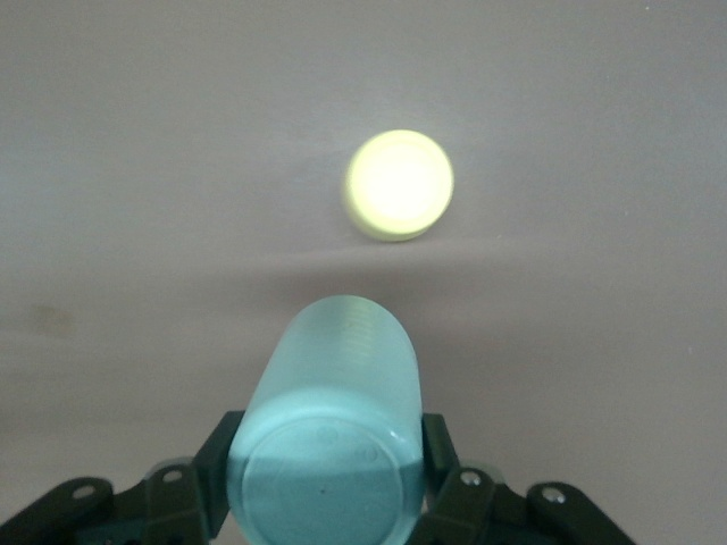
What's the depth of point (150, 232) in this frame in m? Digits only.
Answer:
0.322
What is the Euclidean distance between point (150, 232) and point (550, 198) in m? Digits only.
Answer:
0.292
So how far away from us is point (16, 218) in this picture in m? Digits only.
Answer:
0.322
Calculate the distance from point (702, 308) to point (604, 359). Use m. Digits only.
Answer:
0.080
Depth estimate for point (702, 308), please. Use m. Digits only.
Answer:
0.324
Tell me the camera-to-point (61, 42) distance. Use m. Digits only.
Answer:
0.304
